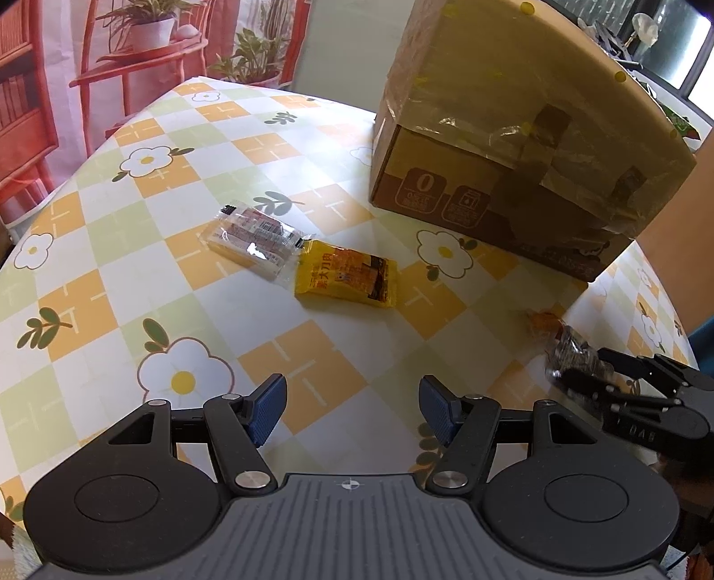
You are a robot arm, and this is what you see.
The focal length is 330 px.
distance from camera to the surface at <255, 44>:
35.9 in
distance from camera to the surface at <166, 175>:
10.1 in
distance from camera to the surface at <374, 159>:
12.8 in
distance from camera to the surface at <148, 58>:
24.0 in
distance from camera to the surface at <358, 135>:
15.2 in
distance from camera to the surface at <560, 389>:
9.1 in
